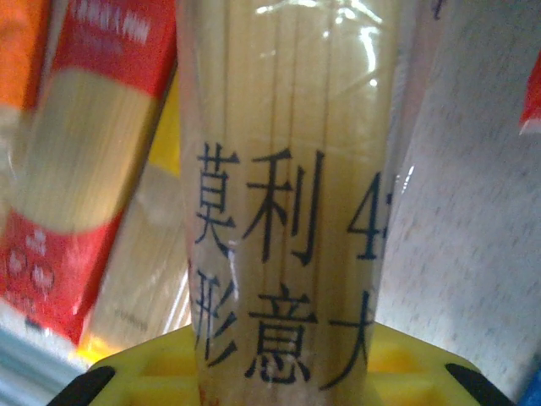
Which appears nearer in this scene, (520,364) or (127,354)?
(127,354)

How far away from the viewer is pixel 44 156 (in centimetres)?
22.6

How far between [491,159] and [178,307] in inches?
8.39

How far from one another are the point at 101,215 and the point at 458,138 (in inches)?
9.15

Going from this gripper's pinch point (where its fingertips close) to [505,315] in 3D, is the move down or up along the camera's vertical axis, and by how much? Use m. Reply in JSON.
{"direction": "down", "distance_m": 0.031}

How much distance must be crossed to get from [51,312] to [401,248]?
24.6 centimetres

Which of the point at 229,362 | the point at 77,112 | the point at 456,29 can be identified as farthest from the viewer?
the point at 77,112

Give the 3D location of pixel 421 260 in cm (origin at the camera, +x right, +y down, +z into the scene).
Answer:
(9.4, 3.4, 20.6)

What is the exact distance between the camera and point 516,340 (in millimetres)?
198

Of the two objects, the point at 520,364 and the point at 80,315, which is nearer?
the point at 520,364

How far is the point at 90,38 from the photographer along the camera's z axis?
0.209m

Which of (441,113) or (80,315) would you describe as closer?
(441,113)

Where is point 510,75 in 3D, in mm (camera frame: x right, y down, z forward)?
(139, -76, 192)

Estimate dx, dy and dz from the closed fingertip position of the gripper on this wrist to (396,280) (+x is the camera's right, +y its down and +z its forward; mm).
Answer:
(78, 12, 116)

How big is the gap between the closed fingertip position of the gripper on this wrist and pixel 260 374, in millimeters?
42

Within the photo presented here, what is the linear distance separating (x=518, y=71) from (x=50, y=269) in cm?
32.4

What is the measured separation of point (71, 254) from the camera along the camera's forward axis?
8.85 inches

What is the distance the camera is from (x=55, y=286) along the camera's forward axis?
0.230m

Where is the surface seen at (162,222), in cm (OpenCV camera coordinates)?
(-6.9, 1.0, 20.9)

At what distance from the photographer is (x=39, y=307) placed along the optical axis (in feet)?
0.771

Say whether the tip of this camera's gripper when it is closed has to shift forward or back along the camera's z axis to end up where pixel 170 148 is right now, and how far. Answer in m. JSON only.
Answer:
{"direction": "forward", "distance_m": 0.111}

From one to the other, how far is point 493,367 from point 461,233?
0.085m

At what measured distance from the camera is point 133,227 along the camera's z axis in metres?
0.217

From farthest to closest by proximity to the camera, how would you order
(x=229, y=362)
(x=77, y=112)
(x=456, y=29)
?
(x=77, y=112), (x=456, y=29), (x=229, y=362)

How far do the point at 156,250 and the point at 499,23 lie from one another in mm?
247

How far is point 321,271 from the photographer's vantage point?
0.170 ft

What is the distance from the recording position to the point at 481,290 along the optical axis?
0.200 m
